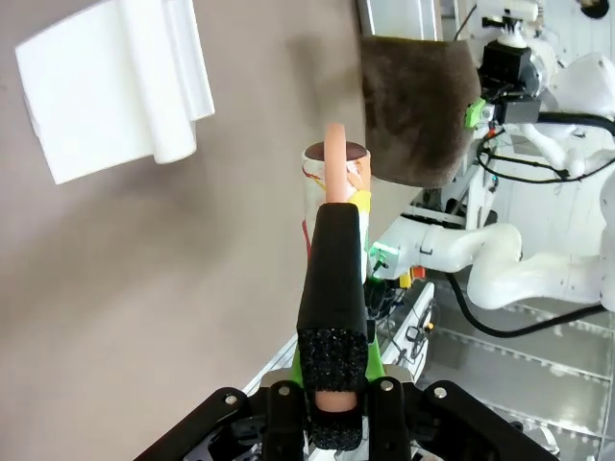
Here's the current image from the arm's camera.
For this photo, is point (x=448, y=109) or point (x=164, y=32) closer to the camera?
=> point (x=164, y=32)
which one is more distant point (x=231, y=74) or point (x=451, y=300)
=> point (x=451, y=300)
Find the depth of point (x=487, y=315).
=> 319.9 cm
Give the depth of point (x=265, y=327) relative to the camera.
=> 43.7 cm
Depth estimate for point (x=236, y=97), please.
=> 31.5 cm
